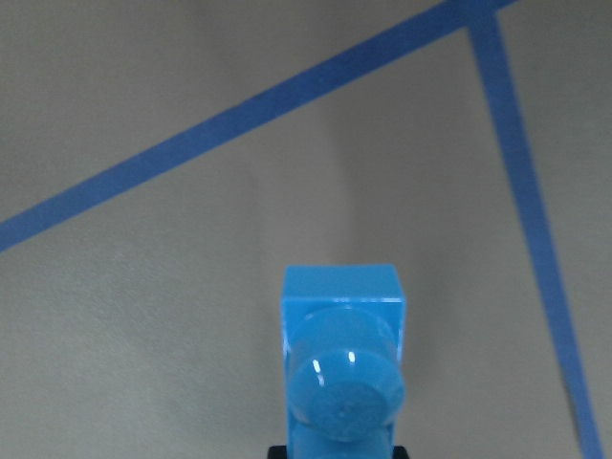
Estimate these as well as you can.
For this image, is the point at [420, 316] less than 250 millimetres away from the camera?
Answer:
Yes.
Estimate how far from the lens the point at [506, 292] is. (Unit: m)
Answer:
Roughly 0.187 metres.
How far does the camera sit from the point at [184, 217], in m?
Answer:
Roughly 0.174 metres.
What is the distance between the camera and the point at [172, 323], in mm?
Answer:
Roughly 192 millimetres.
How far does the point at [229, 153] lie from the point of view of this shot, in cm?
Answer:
Roughly 16.4 centimetres.
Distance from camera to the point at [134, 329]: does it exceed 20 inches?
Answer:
No.
